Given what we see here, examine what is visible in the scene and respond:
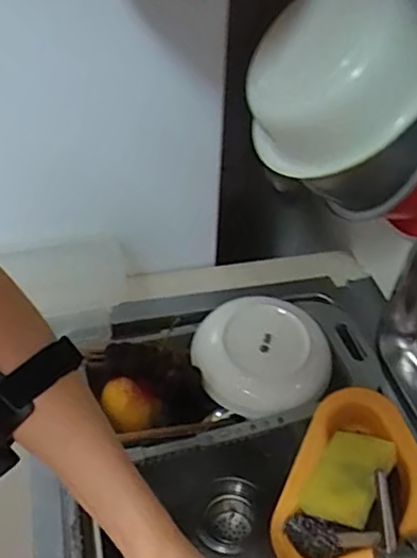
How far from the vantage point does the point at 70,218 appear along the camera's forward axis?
0.918 meters

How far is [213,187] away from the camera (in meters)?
0.876

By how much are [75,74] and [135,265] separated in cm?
29.6

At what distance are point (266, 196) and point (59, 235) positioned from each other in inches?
26.61

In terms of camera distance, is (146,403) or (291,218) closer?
(146,403)

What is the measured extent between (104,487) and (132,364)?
414mm

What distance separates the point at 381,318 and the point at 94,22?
55.7 centimetres

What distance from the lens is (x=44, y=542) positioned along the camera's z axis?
1.971ft

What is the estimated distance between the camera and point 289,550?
0.658 metres

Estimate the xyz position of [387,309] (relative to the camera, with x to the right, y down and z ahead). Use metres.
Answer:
(0.274, 0.047, 0.906)

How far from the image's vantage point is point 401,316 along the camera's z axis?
2.856 ft

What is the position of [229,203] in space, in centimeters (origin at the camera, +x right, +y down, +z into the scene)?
(5.5, -19.5, 156.8)

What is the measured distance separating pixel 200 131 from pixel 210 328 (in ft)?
0.899

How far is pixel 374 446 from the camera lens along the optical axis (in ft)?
2.266

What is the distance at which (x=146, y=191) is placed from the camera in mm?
872

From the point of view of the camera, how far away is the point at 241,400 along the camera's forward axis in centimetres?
78.8

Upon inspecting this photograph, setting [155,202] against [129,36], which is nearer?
[129,36]

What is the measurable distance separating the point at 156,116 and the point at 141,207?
0.148 m

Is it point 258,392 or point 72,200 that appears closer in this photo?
point 258,392

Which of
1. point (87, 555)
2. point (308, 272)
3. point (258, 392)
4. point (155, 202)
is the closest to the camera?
point (87, 555)

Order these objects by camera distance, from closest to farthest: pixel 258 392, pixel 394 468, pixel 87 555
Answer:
pixel 87 555 < pixel 394 468 < pixel 258 392

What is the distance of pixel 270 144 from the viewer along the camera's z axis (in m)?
0.787

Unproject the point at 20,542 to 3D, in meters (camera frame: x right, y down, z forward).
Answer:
(-0.191, 0.268, 0.603)
